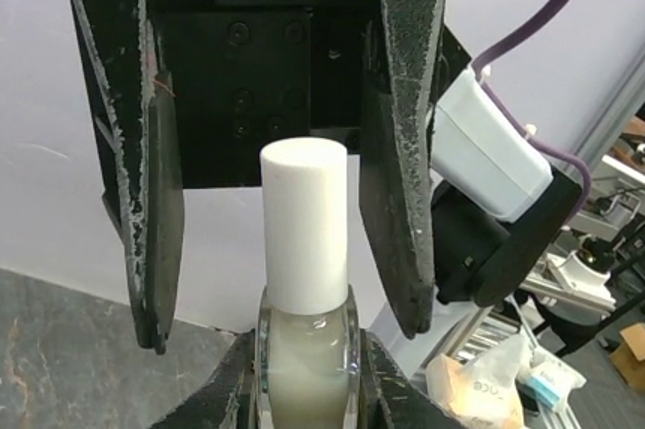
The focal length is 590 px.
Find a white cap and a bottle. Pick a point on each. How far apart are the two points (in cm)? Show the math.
White cap: at (302, 168), depth ≈ 9.8 cm
Bottle: at (308, 335), depth ≈ 11.3 cm
Difference in the image plane ≈ 2.9 cm
Depth difference = 11.3 − 9.8 = 1.5 cm
Straight-line distance = √(difference in the image plane² + depth difference²) = √(2.9² + 1.5²) = 3.3 cm
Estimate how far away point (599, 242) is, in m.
1.460
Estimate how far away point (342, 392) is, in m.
0.113
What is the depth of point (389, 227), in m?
0.126
